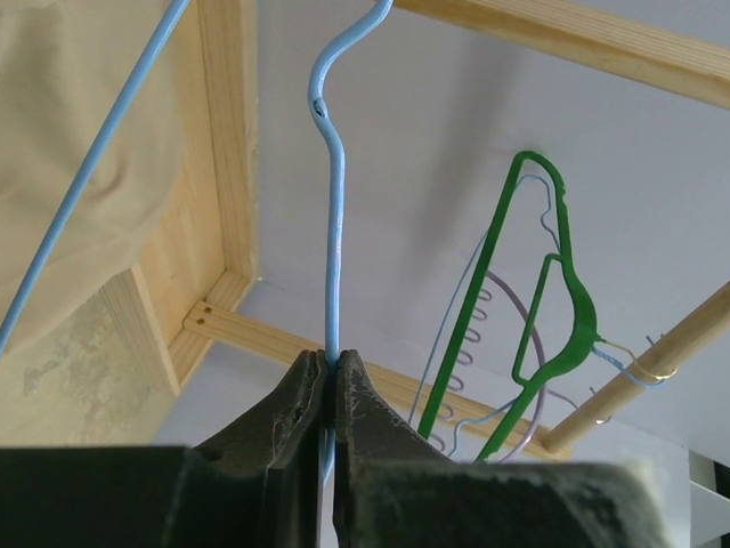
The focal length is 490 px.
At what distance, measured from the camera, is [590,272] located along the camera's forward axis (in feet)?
2.333

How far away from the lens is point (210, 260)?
2.413 feet

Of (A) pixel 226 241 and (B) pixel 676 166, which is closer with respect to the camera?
(B) pixel 676 166

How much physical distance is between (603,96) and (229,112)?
0.417 metres

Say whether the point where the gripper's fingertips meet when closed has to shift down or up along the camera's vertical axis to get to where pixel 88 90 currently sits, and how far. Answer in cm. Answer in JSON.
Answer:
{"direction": "up", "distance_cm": 15.2}

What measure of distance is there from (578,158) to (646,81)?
1.024ft

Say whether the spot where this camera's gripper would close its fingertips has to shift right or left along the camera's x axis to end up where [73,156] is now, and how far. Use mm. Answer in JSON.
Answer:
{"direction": "left", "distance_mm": 199}

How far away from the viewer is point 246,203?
67.6cm

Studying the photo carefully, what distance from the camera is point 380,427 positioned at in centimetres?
8.6

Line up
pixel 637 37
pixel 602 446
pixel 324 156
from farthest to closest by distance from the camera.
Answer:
1. pixel 602 446
2. pixel 324 156
3. pixel 637 37

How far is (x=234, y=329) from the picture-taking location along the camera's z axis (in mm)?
727

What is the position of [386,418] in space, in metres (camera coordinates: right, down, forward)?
(0.004, 0.027, 0.091)

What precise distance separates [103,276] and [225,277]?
395 mm

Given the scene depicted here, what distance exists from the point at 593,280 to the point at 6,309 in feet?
2.296

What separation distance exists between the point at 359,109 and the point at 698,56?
43.2 centimetres

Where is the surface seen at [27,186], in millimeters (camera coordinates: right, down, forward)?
(-240, -62, 342)

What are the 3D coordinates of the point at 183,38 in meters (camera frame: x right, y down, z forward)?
(-0.181, -0.234, 0.483)

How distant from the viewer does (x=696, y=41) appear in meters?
0.292

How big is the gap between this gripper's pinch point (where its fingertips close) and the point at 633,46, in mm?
266

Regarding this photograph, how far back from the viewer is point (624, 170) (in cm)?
58.3

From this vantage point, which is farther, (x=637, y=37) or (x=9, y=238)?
(x=9, y=238)

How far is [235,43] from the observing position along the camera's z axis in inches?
19.74

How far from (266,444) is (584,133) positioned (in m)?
0.590

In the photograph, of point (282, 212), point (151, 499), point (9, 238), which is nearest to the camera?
point (151, 499)

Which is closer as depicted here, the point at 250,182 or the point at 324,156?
the point at 250,182

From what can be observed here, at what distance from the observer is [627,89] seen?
1.704 ft

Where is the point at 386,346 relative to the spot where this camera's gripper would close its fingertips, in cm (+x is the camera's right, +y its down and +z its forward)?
(5.2, 12.2, 86.0)
